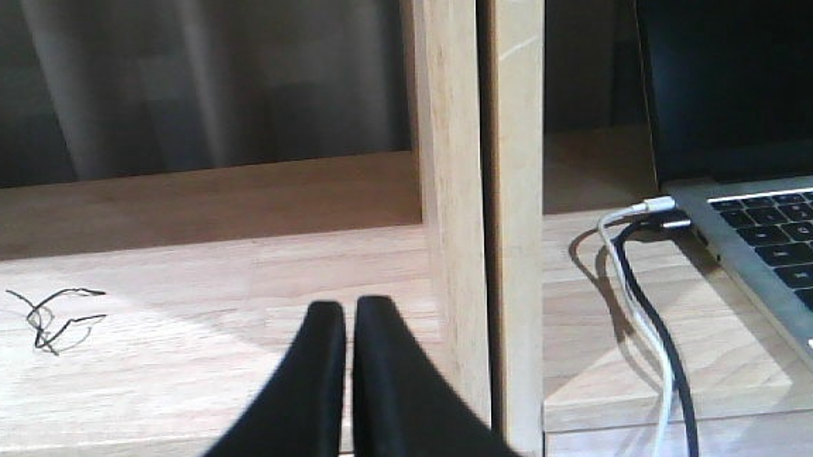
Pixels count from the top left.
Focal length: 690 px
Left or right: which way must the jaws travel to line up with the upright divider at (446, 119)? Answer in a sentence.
Relative to the gripper, the upright divider at (446, 119) is on the right.

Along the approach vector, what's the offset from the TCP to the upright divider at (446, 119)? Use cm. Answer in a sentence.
Along the gripper's pointing direction, the upright divider at (446, 119) lies ahead of the fingertips by 14.2 cm.

